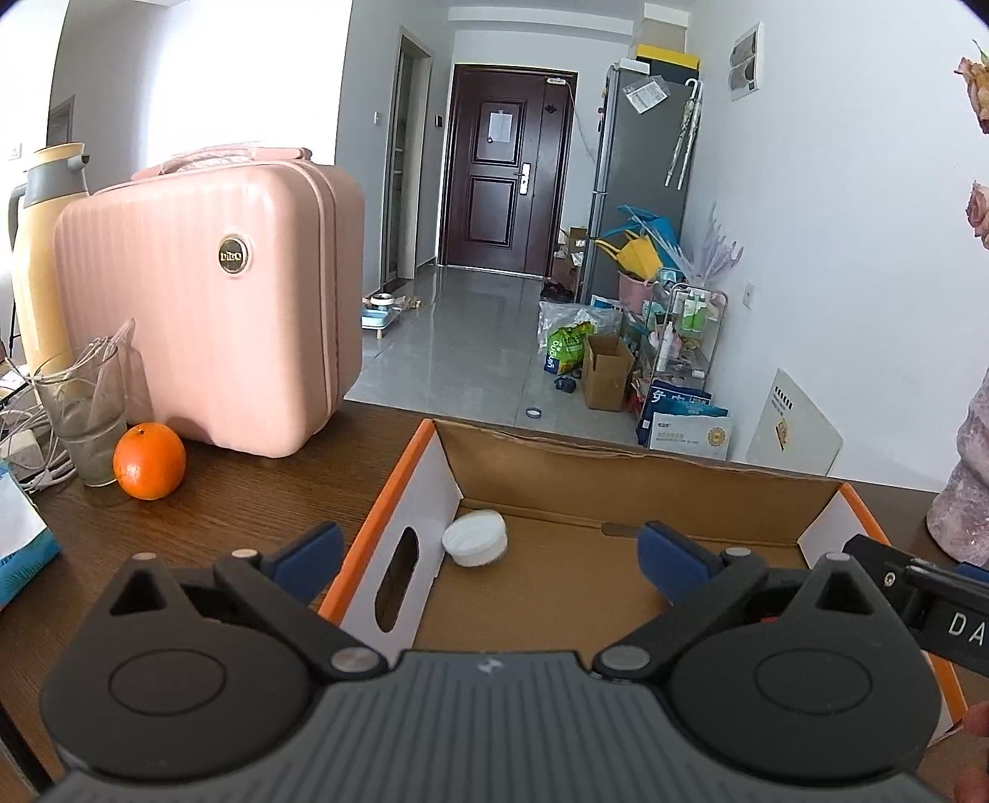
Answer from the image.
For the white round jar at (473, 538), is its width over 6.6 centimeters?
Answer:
No.
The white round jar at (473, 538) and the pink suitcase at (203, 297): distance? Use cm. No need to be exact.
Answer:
Approx. 26 centimeters.
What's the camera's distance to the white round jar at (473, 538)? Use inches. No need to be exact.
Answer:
Approx. 11 inches.
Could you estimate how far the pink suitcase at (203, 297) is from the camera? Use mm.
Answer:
Approx. 281 millimeters.
